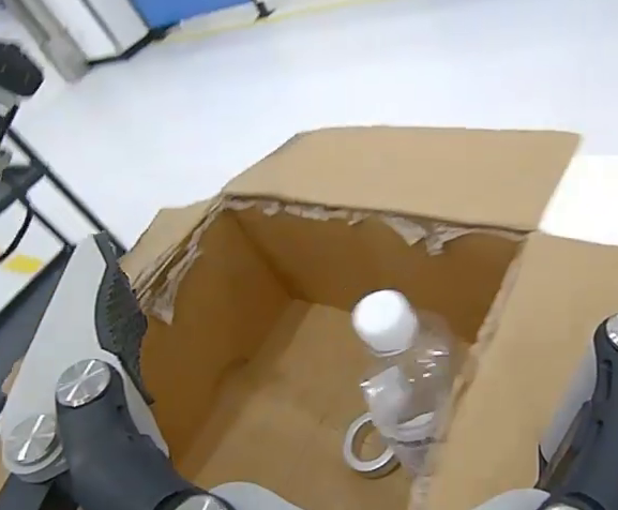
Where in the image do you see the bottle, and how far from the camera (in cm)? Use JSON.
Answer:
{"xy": [400, 364], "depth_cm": 43.6}

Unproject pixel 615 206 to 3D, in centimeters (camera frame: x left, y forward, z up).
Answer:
(-30.3, 48.5, 4.4)

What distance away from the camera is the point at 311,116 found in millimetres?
2375

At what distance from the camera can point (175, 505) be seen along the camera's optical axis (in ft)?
0.223

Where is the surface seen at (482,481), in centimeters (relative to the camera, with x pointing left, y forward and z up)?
(-7.4, 23.3, -10.2)

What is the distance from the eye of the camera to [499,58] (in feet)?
6.721

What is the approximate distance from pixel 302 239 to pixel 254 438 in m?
0.181

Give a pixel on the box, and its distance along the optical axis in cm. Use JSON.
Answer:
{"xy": [389, 171], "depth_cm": 41.9}

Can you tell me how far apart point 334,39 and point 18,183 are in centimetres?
214.5

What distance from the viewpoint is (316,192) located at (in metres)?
0.445

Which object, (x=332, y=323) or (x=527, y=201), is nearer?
(x=527, y=201)

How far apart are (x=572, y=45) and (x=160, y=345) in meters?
2.024

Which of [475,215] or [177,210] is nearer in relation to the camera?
[475,215]

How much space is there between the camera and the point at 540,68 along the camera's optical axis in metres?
1.869

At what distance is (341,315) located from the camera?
1.770ft

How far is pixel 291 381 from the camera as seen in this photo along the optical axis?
51.9cm

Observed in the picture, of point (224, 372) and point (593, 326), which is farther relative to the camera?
point (224, 372)

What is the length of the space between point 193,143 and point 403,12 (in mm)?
1393

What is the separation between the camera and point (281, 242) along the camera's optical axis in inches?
19.80
